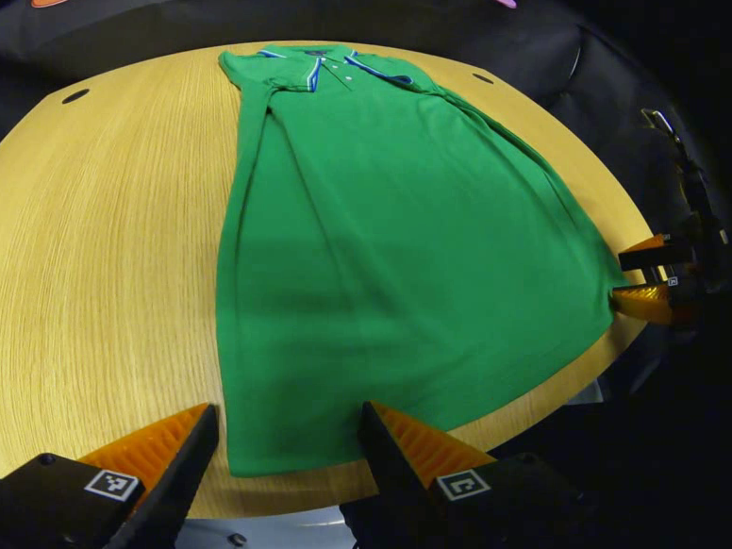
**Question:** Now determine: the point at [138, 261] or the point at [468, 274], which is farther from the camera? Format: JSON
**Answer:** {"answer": "point at [468, 274]"}

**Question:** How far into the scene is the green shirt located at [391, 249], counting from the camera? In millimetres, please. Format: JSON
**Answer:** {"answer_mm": 181}

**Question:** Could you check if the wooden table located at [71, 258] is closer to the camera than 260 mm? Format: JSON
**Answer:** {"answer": true}

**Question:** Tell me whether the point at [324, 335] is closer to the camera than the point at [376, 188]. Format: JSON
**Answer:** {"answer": true}

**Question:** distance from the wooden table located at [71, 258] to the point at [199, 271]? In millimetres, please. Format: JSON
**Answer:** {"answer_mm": 101}

